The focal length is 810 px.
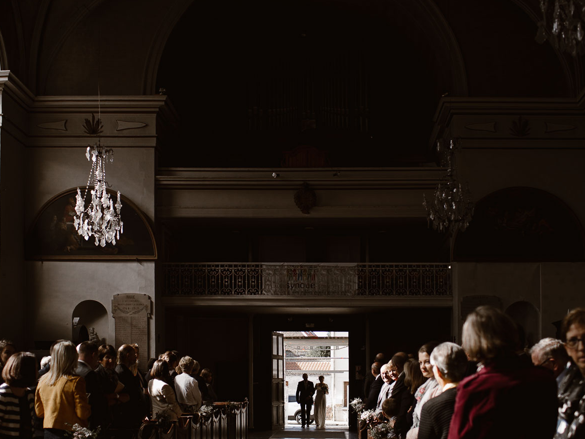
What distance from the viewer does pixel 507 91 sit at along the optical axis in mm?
18184

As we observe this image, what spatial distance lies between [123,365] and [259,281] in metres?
10.7

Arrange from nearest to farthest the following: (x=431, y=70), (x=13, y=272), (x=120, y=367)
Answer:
(x=120, y=367) < (x=13, y=272) < (x=431, y=70)

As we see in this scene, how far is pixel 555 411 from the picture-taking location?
3.35 meters

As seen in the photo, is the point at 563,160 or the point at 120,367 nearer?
the point at 120,367

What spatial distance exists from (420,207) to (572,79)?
4405 millimetres

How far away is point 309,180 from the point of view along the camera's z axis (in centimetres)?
1817

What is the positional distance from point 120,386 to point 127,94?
11.6 meters

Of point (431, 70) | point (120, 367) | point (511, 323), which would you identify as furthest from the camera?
point (431, 70)

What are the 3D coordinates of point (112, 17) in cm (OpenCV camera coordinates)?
(-414, -465, 1865)

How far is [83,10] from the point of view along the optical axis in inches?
725

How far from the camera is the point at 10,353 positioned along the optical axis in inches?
368

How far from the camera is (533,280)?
17234mm

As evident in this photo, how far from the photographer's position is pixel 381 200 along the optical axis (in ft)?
59.8

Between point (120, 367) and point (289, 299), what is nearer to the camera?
point (120, 367)

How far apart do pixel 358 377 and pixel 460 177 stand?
5.75 metres

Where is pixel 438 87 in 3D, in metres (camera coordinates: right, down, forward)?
(3.70, -3.35, 20.43)

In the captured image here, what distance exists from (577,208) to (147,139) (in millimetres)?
9566

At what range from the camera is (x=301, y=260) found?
68.2ft

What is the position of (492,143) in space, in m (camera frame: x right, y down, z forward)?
(4.40, -1.68, 17.71)

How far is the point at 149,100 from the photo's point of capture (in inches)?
708

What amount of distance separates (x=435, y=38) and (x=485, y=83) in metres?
1.82

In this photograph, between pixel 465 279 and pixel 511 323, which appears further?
pixel 465 279
